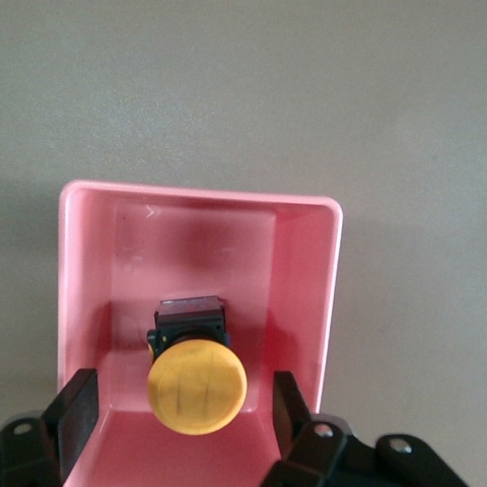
gripper needs to back off from the pink bin @ (x=138, y=246) — up or down in the frame?
=> Down
Would the yellow button remain out of reach after the fingertips travel 0.03 m straight toward it? Answer yes or no.
=> No
From the camera's viewpoint, is the gripper to the left of the pink bin @ (x=138, y=246)? Answer yes or no.
=> No
If a person carried the pink bin @ (x=138, y=246) to the yellow button, would they be moving it farther from the camera or closer to the camera?
=> Closer
